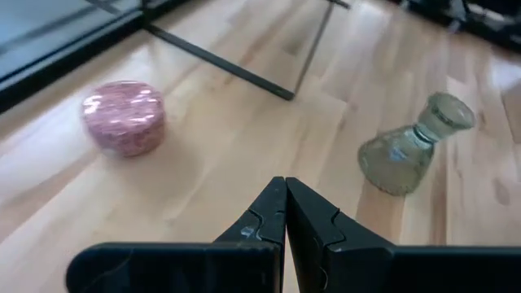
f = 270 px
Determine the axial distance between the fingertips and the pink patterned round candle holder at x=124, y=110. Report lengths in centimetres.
For the fingertips to be even with the pink patterned round candle holder at x=124, y=110, the arm must advance 11.1 cm.
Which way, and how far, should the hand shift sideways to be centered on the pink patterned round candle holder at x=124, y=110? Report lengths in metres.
For the fingers to line up with the pink patterned round candle holder at x=124, y=110, the hand should shift 0.121 m left.
